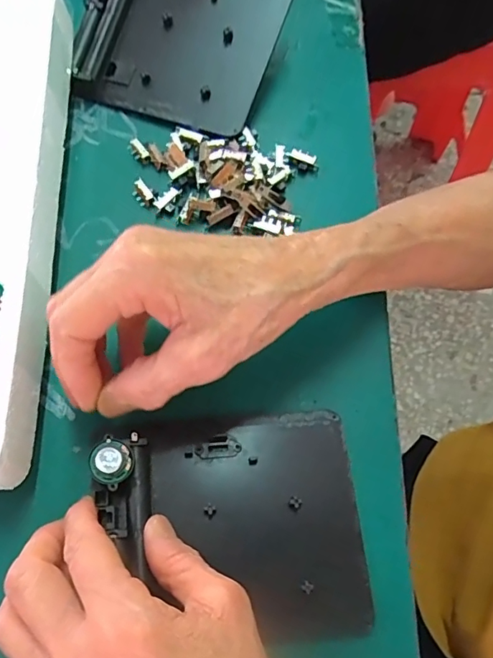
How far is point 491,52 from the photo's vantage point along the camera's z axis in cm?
84.1

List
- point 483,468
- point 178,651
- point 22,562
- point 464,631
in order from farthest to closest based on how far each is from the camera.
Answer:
point 483,468
point 464,631
point 22,562
point 178,651

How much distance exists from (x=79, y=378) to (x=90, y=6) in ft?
0.911

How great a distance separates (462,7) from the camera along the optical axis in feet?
2.610

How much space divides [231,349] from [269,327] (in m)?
0.018

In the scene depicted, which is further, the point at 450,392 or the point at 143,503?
the point at 450,392

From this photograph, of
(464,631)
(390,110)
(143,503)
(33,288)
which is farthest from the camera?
(390,110)

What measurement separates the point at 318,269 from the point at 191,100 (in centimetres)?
19.1

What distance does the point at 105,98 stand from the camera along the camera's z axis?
1.191ft

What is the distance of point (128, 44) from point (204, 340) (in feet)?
0.853

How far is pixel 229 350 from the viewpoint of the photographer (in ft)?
0.693

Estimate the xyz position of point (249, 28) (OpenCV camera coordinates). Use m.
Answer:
(-0.001, -0.193, 0.371)

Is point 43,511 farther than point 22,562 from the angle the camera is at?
Yes

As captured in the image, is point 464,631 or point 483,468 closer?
point 464,631

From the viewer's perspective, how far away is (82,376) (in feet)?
0.711

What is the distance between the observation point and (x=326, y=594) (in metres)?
0.226

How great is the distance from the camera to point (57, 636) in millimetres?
165

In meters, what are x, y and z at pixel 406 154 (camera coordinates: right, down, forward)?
(0.411, -0.441, 1.461)

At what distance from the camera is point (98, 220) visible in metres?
0.320

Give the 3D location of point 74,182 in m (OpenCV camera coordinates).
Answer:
(-0.113, -0.091, 0.333)

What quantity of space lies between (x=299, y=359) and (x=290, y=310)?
0.065 metres

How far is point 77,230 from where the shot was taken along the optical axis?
1.032 ft

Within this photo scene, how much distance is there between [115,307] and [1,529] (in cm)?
13.1
